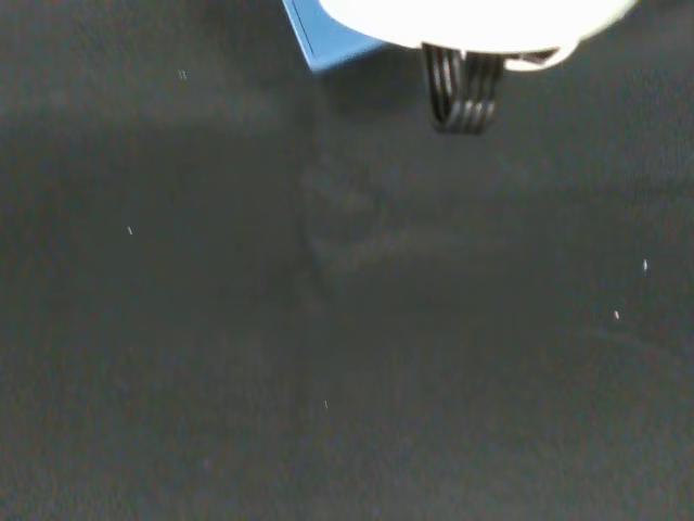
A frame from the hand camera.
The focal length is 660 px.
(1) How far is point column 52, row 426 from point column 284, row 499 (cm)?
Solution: Somewhere around 11.0 centimeters.
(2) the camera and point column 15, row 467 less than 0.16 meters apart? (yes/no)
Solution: No
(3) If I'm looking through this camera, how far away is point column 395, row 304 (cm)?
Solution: It's 28.5 centimeters away.
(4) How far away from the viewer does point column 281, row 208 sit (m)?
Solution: I'd say 0.298 meters.
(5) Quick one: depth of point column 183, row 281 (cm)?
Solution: Point column 183, row 281 sits about 30.0 centimeters away.
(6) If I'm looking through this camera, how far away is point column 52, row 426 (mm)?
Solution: That's 298 millimeters.
